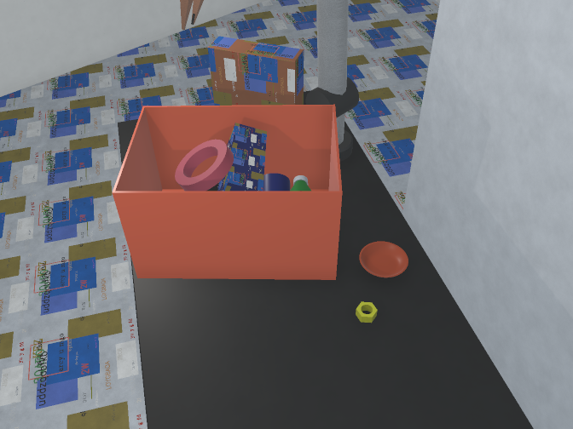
Input: What's the depth of the bowl located at (384, 259) in this frame (millimetres)?
Output: 1116 millimeters
Input: From the camera's point of view, which is nearer: point (95, 427) or point (400, 257)?
Output: Point (400, 257)
Input: Assess if point (450, 208) is at a larger distance from the camera than point (168, 251).
Output: Yes
Input: What's the camera's distance to the nut located at (366, 307) (millimetres)?
Output: 1027 millimeters
Input: Give me the depth of point (133, 227). [millimetres]
Output: 997 millimeters
Input: How far back from the lens is point (213, 237) (millimetres)?
Output: 1011 millimeters
Input: Find the distance between point (336, 410) and the camera. [millimetres]
Output: 895 millimeters
